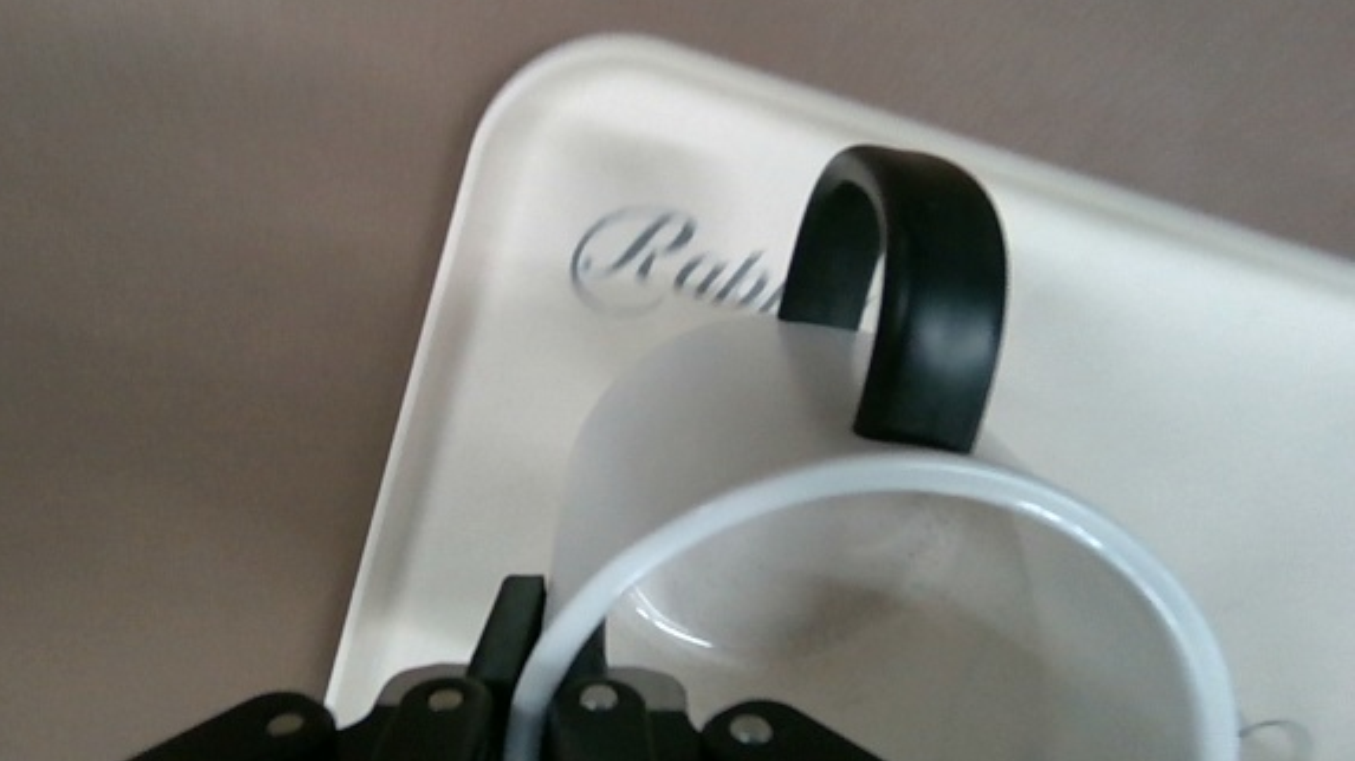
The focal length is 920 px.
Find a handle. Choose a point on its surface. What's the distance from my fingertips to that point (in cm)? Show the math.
Where the fingertips would meet: at (548, 663), depth: about 16.4 cm
Handle: at (911, 296), depth: about 10.9 cm
Forward = object depth - fingertip depth = 10.9 - 16.4 = -5.5 cm
Right of the fingertips: about 4.7 cm
Down from the fingertips: about -6.5 cm
Total distance = sqrt(forward^2 + right^2 + down^2) = sqrt((-5.5)^2 + 4.7^2 + (-6.5)^2) = 9.7 cm
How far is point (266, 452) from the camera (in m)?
0.233
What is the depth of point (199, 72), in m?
0.213
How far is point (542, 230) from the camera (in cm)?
21.7
